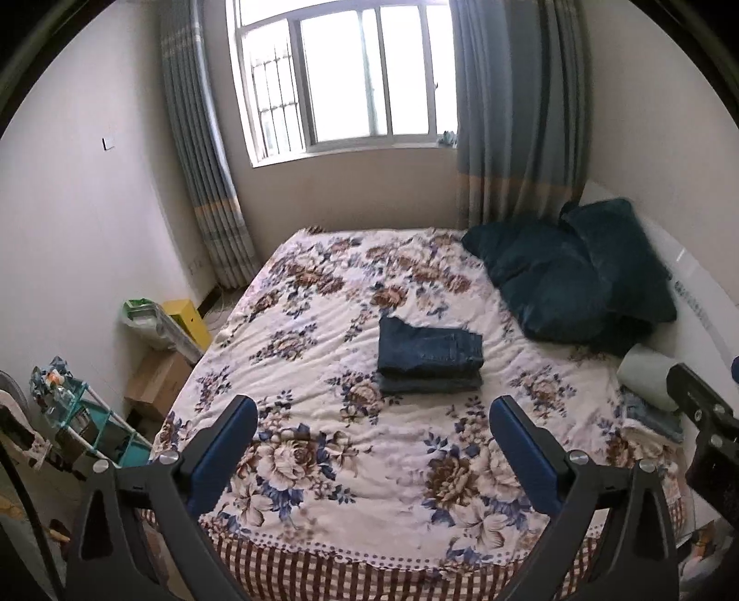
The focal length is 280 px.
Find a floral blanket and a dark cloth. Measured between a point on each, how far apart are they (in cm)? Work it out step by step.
Floral blanket: pixel (358, 493), depth ≈ 60.9 cm
Dark cloth: pixel (416, 359), depth ≈ 81.9 cm
Difference in the image plane ≈ 35.7 cm
Depth difference = 81.9 − 60.9 = 21.0 cm
Straight-line distance = √(difference in the image plane² + depth difference²) = √(35.7² + 21.0²) = 41.4 cm
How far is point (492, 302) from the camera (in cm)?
111.1
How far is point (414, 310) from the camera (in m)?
1.119
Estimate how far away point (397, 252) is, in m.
1.468
